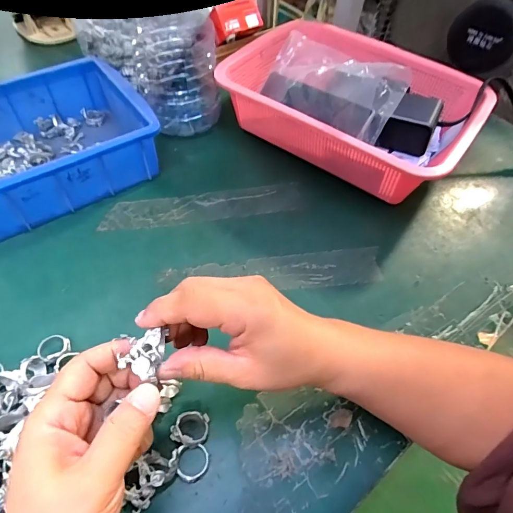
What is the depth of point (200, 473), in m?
0.271
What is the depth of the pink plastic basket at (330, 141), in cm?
48.3
